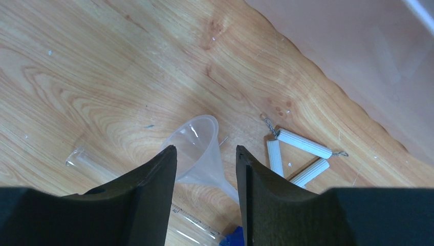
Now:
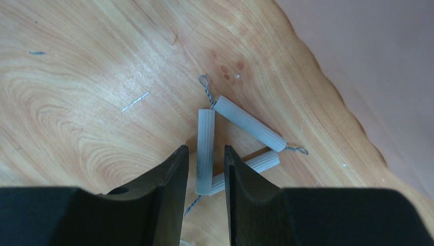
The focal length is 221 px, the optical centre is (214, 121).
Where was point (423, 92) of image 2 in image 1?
[424, 93]
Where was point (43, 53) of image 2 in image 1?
[153, 125]
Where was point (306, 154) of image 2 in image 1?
[347, 155]
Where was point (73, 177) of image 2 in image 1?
[183, 206]
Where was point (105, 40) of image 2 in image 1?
[193, 107]
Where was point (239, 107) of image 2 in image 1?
[293, 133]
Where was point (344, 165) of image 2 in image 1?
[375, 157]
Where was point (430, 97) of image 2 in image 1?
[429, 95]
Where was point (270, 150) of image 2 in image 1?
[321, 158]
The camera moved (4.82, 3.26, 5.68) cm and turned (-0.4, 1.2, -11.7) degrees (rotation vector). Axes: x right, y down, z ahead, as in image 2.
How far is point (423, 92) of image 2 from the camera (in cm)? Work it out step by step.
Match in image 1: (424, 93)
Lens distortion: small
Without the rotation = (424, 93) rotated by (0.4, -1.2, 11.7) degrees = (417, 134)
Shift in y = 134 − 92 = 42 px
Pixels from centre = 134 − 121 = 13 px
Depth = (focal length × move down − pixels from centre × move ahead) ÷ shift = (221 × 3.26 − 13 × 5.68) ÷ 42 = (720.46 − 73.84) ÷ 42 = 646.62 ÷ 42 = 15.4 cm
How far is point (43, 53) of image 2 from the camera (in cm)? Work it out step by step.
Match in image 1: (153, 125)
Lens distortion: small
Without the rotation = (153, 125) rotated by (0.4, -1.2, 11.7) degrees = (149, 110)
Shift in x = 149 − 43 = 106 px
Pixels from centre = 149 − 214 = -65 px
Depth = (focal length × move right − pixels from centre × move ahead) ÷ shift = (221 × 4.82 − (-65) × 5.68) ÷ 106 = (1065.22 − (-369.2)) ÷ 106 = 1434.42 ÷ 106 = 13.5 cm
